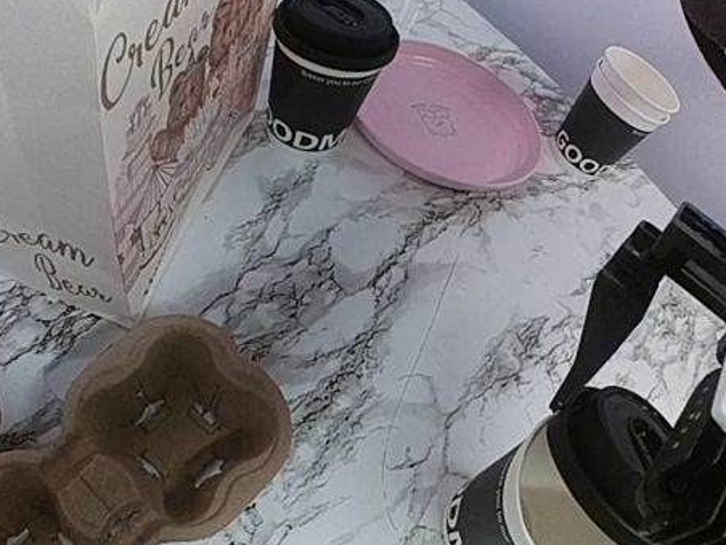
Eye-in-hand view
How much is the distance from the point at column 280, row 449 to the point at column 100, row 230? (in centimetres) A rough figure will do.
14
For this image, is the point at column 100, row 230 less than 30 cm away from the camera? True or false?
True
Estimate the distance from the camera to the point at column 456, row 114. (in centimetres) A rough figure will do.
51
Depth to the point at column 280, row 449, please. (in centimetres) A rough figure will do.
26
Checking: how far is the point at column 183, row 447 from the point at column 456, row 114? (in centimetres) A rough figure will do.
39
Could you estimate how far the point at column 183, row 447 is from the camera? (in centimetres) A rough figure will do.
28
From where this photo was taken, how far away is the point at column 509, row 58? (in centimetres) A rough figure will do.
62
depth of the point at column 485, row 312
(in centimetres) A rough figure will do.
40
